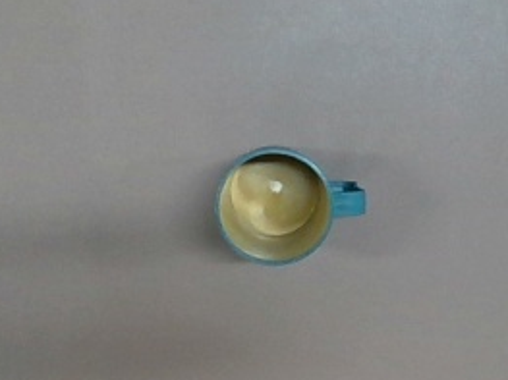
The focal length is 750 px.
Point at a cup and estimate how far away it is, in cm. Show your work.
Position in the image: (279, 203)
Opposite edges: (257, 260), (312, 162)
Size in pixels = √((312 − 257)² + (260 − 162)²) = 112 px
Actual size ≈ 8.6 cm
Distance = focal length × actual size / size in pixels = 750 × 8.6 / 112 = 57.6 cm
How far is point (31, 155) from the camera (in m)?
0.61
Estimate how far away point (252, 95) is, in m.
0.59
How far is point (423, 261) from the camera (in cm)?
62.2
